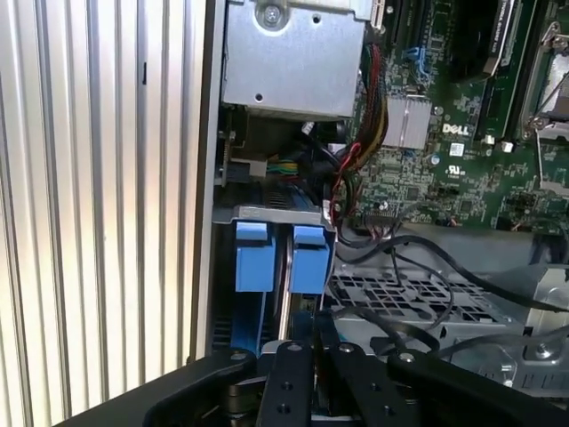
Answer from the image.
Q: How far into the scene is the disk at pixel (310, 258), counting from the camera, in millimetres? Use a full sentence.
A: The disk at pixel (310, 258) has a depth from the camera of 195 millimetres.
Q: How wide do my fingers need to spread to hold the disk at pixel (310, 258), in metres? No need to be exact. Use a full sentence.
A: The real-world width of the disk at pixel (310, 258) is close to 0.02 metres.
